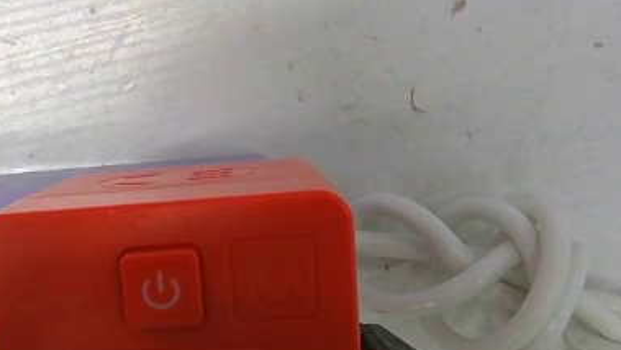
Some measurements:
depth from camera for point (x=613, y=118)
Looking through the camera, point (x=613, y=118) is about 229 millimeters away.
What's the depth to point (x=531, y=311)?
In this image, the depth of point (x=531, y=311) is roughly 191 millimeters.
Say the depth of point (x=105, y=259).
Point (x=105, y=259) is at a depth of 103 millimeters.
